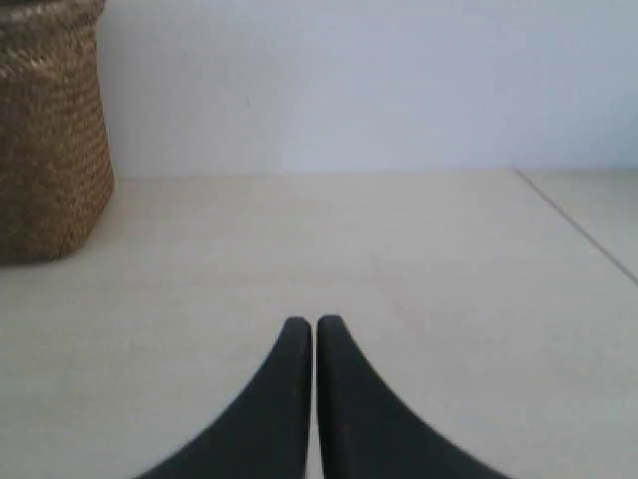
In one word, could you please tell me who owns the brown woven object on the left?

Unknown

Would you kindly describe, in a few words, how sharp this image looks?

Soft and somewhat blurry.

Find the depth of the wicker basket at [51, 134]. Give it in centimetres. Roughly is fine. Number only.

46

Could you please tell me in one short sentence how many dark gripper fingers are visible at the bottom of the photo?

There are two dark gripper fingers visible.

I need to know if point [248, 333] is closer than 21 centimetres to the camera.

no

How far does point [121, 424] lie from the point of view of this shot, in centimetres? Roughly is fine. Number only.

34

Does point [316, 268] fall at a range of less than 100 centimetres from the camera?

yes

